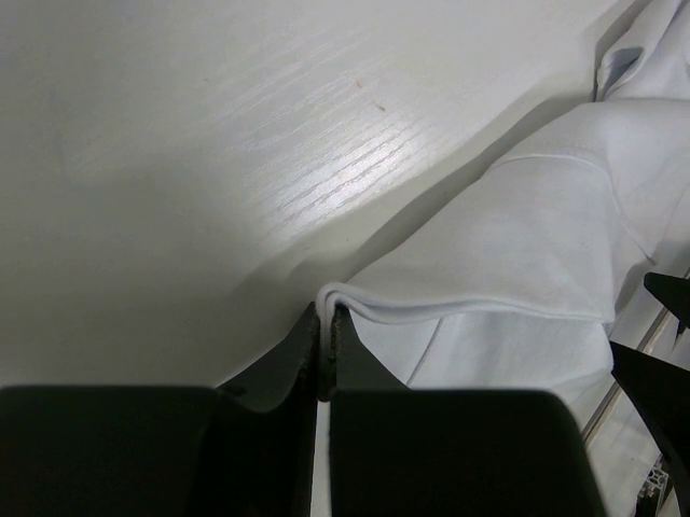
| point (1, 201) distance from lens | 0.089m |
| depth at the clothing at (507, 249) | 0.172m |
| foreground pick, point (664, 337) vs point (397, 42) | point (397, 42) |
| distance from camera to point (289, 289) | 0.143m |
| depth reading for point (454, 157) | 0.178m |
| point (115, 361) or point (68, 75) nearer camera | point (68, 75) |
